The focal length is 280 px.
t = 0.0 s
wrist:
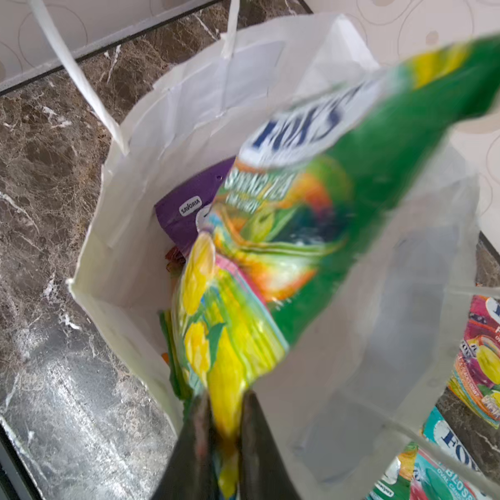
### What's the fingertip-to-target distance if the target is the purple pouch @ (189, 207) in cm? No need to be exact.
16 centimetres

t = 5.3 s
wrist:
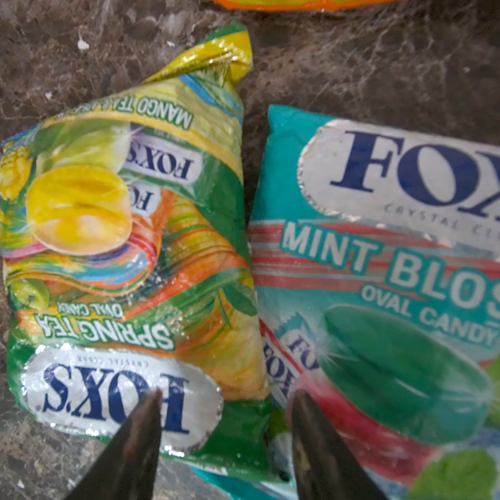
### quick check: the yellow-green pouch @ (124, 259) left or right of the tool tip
left

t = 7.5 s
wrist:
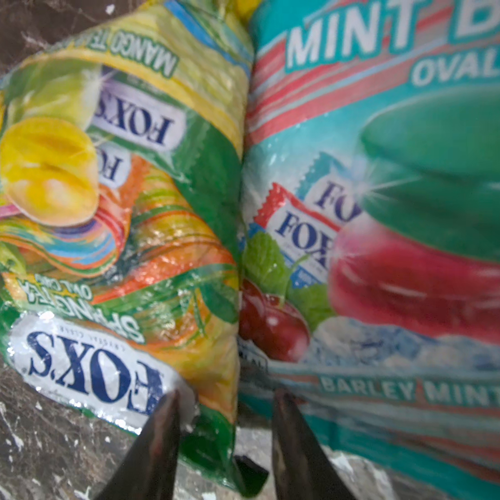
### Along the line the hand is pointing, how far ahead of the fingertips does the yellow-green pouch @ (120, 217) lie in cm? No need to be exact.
1 centimetre

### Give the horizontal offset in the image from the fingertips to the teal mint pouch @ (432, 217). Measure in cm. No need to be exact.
right: 5 centimetres

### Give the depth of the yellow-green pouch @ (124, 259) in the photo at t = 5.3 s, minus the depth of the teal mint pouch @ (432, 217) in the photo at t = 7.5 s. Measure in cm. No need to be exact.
4 centimetres

